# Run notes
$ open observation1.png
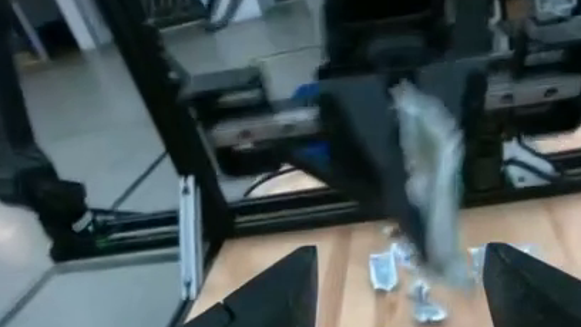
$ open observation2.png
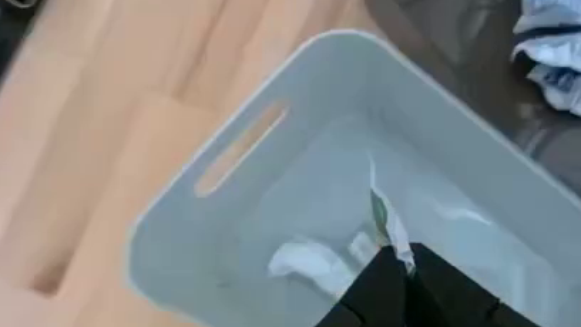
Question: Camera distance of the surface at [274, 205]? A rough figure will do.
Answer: Around 259 mm.

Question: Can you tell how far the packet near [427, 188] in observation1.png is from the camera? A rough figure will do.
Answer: Around 163 mm.

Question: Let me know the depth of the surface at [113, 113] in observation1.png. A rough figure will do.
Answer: Around 4305 mm.

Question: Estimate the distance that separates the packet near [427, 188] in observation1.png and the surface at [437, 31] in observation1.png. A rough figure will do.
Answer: Around 86 mm.

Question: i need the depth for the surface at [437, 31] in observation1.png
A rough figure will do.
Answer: Around 209 mm.

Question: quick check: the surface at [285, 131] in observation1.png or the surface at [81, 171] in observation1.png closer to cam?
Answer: The surface at [285, 131] in observation1.png.

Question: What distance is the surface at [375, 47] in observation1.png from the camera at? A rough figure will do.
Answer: Around 212 mm.

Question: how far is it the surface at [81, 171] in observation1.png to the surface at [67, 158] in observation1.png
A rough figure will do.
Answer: Around 400 mm.

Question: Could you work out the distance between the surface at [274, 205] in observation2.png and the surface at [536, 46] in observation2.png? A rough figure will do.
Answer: Around 161 mm.

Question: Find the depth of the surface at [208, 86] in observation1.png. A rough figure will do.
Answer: Around 218 mm.

